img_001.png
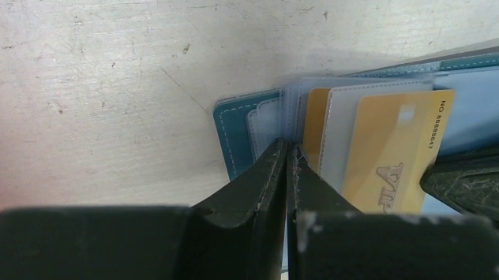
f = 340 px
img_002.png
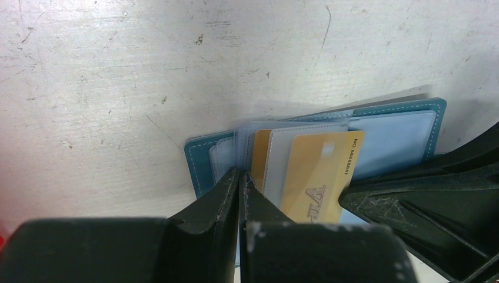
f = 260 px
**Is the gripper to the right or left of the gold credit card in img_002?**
left

